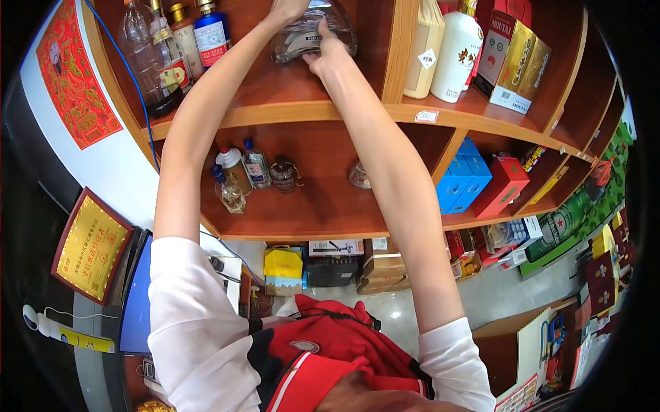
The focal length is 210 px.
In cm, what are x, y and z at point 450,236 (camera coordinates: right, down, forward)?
(85.3, 27.7, 116.1)

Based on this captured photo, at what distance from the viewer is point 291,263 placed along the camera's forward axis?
1280 millimetres

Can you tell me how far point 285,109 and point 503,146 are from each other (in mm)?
938

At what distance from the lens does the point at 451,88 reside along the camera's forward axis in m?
0.29

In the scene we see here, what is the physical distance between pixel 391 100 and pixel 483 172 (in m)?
0.51

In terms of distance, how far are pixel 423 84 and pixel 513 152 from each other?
829 mm

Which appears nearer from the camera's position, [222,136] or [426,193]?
[426,193]

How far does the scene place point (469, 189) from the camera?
597 mm

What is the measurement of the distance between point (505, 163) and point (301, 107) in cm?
74.1

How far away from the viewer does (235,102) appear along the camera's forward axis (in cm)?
30.3

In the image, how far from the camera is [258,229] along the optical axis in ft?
2.33

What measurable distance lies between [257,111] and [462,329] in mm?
396

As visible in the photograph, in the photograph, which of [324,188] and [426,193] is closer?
[426,193]

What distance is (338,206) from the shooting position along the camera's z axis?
2.484 feet

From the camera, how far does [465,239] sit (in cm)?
106.4

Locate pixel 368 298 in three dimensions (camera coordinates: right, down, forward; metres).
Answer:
(0.387, 0.831, 1.503)

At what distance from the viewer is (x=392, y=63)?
240 mm

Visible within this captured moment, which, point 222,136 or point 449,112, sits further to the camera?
point 222,136

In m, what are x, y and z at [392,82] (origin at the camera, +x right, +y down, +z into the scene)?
(0.106, -0.162, 0.264)

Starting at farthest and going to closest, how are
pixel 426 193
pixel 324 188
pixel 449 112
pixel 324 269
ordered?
pixel 324 269, pixel 324 188, pixel 449 112, pixel 426 193

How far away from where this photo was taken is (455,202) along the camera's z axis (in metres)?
0.68

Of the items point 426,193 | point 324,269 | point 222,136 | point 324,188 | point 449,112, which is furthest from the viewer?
point 324,269

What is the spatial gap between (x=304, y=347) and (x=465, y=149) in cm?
75.7
